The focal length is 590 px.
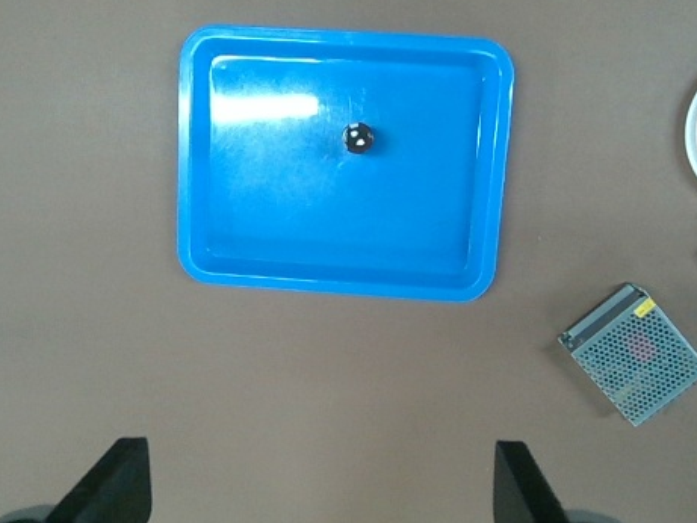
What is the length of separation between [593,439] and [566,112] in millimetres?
363

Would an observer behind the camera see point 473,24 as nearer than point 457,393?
Yes

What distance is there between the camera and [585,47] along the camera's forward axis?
583mm

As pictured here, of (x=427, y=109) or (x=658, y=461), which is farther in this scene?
(x=658, y=461)

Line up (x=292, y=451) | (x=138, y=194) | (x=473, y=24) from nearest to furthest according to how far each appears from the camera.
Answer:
(x=473, y=24), (x=138, y=194), (x=292, y=451)

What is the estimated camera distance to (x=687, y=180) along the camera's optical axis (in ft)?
1.966

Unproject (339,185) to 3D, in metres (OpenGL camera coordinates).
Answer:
(-0.010, 0.081, -0.624)

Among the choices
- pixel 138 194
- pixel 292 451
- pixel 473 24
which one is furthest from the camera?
pixel 292 451

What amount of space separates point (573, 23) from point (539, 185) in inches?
6.50

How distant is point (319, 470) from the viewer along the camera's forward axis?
0.686 metres

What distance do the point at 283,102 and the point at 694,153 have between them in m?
0.422

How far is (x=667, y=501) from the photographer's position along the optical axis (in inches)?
26.20

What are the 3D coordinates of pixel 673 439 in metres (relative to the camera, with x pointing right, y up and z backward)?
(0.366, -0.200, -0.651)

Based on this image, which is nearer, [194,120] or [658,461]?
[194,120]

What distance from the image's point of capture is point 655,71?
1.911 feet

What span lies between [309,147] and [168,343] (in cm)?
27.4

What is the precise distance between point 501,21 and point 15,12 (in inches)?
19.92

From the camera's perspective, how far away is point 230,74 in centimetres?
61.0

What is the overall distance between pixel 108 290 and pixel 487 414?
450 mm

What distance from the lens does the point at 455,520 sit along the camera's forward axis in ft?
2.255

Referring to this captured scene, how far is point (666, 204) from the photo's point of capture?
605 millimetres

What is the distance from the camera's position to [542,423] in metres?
0.658

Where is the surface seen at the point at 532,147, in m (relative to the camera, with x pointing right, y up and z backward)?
(0.192, 0.119, -0.604)
